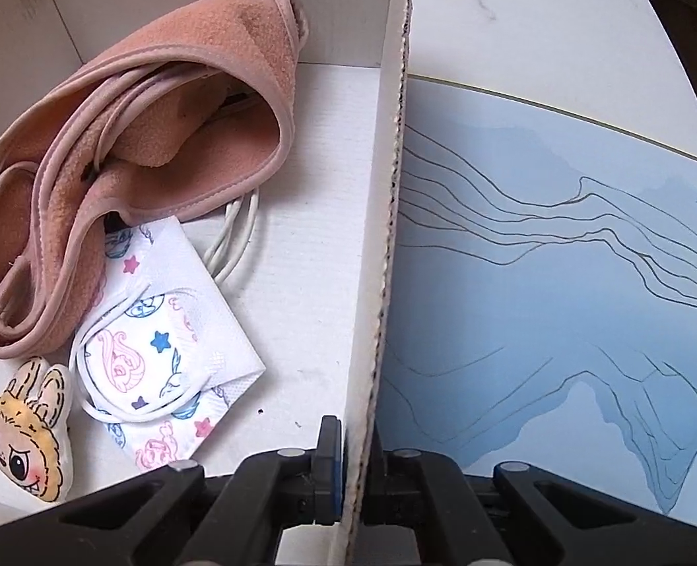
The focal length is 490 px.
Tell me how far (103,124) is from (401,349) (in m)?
0.14

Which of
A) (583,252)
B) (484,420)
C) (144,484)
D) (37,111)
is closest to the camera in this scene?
(144,484)

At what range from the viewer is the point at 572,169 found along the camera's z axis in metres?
0.23

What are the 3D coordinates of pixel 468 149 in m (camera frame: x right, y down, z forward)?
(0.059, -0.066, 0.227)

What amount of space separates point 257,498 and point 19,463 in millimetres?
116

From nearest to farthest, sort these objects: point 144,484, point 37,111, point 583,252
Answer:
point 144,484 → point 37,111 → point 583,252

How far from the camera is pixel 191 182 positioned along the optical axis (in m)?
0.18

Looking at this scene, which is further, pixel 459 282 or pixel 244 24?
pixel 459 282

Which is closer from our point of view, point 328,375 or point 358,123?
point 328,375

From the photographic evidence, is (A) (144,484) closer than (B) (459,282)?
Yes

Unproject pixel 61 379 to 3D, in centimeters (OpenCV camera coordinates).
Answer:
(-10.0, 3.3, 14.4)

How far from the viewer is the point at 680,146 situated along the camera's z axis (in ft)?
0.79

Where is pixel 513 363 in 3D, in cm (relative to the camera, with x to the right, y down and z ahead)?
(6.7, 3.2, 18.7)

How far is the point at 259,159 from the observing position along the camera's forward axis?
0.579 feet

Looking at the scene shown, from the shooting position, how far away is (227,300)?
18.0cm

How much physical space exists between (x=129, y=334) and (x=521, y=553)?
0.463 feet

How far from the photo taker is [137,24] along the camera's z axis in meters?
0.19

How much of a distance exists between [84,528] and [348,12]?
0.20m

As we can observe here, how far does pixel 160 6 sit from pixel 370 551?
23.3cm

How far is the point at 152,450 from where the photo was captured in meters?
0.15

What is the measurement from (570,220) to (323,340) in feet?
0.43

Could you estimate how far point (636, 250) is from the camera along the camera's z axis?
0.21 metres

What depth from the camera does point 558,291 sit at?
200 mm
